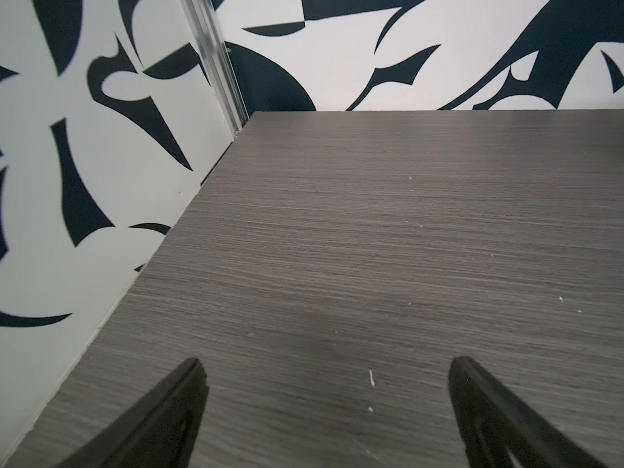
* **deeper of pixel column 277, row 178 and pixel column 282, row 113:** pixel column 282, row 113
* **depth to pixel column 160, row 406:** 7.6 centimetres
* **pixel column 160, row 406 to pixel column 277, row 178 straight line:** 30.3 centimetres
